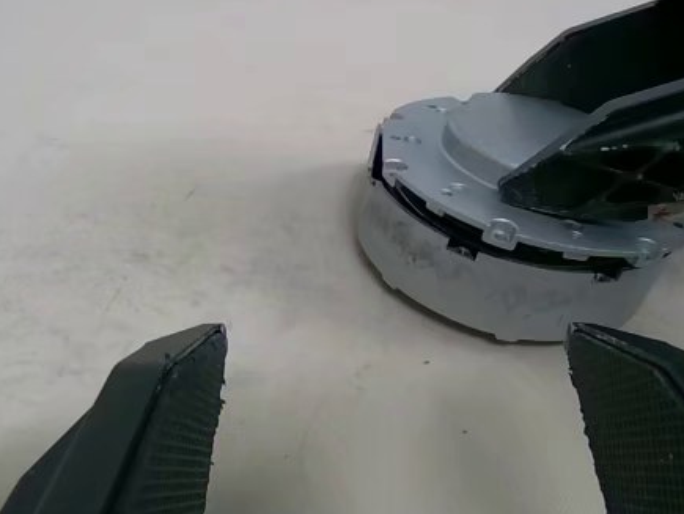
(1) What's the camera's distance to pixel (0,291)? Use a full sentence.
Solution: From the lens, pixel (0,291) is about 157 mm away.
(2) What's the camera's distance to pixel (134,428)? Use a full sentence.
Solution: From the lens, pixel (134,428) is about 65 mm away.
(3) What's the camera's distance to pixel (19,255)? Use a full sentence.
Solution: From the lens, pixel (19,255) is about 168 mm away.
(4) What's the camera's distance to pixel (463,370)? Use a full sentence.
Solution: From the lens, pixel (463,370) is about 159 mm away.
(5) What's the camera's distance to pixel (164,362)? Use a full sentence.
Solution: From the lens, pixel (164,362) is about 78 mm away.
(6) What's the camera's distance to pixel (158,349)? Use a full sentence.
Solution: From the lens, pixel (158,349) is about 84 mm away.
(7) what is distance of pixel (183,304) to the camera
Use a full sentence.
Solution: Seen from the camera, pixel (183,304) lies at a depth of 161 mm.
